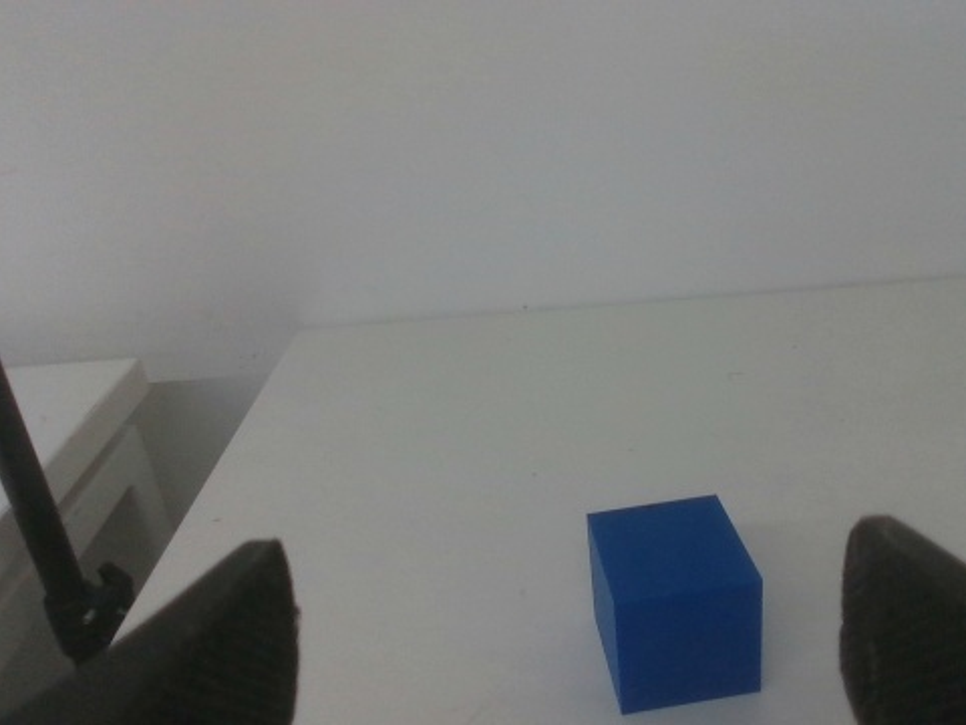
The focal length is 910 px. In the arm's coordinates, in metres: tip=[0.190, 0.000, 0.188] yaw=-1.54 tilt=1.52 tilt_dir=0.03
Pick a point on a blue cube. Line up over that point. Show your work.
Blue cube: at (677, 601)
Going straight down, the gripper lands: below the image
Error right in the image ≈ 0.027 m
Error up in the image ≈ 0.136 m
Image right, in the arm's axes = (cos(yaw), sin(yaw)) = (cos(-1.54), sin(-1.54)) = (0.031, -1.000)
Image up, in the arm's axes = (-sin(yaw), cos(yaw)) = (1.000, 0.031)
Move = error right × image right + error up × image up = 0.027 × (0.031, -1.000) + 0.136 × (1.000, 0.031) = (0.137, -0.023) m
Goal = tip + move = (0.190, 0.000) + (0.137, -0.023) = (0.327, -0.023) m
Length of the move = √(0.137² + (-0.023)²) = 0.139 m
Lined up before the move (within 0.02 m)? 0.139 ≥ 0.02, so no
